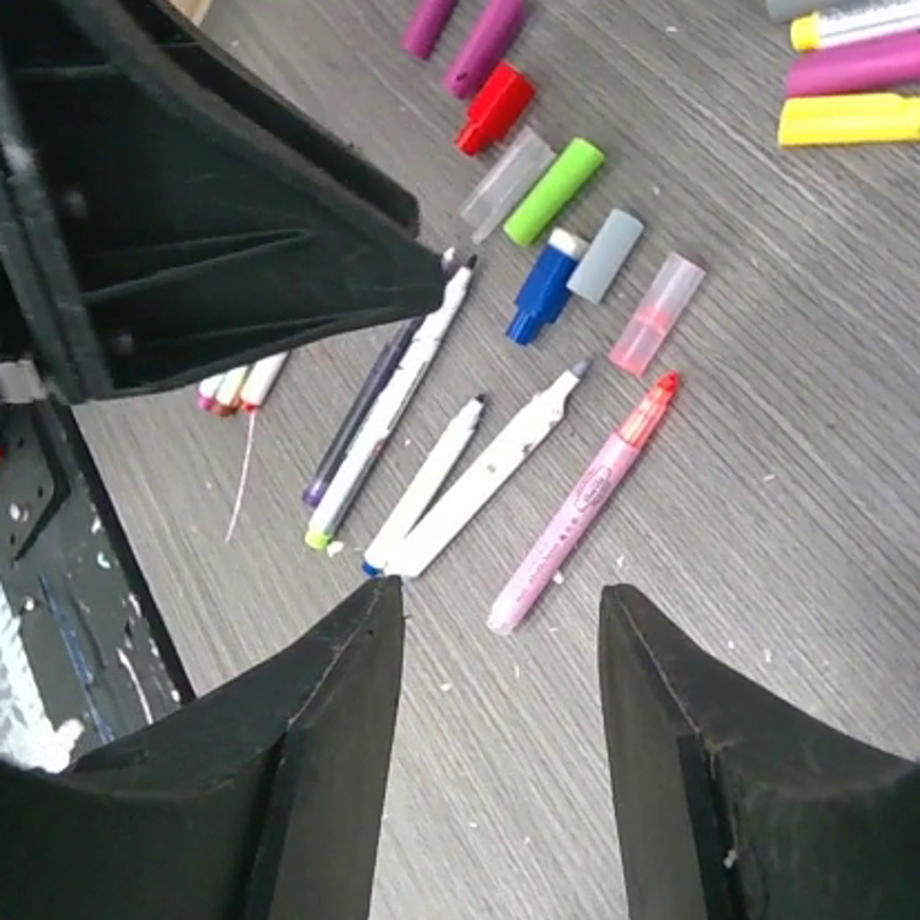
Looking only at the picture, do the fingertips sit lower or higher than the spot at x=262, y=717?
Higher.

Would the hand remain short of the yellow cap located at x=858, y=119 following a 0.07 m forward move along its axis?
Yes.

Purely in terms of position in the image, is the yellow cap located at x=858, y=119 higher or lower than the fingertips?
Higher.

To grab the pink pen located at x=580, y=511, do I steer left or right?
Right.

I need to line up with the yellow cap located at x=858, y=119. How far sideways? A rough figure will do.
Right 0.10 m.

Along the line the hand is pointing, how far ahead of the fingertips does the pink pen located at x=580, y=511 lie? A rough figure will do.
0.10 m.

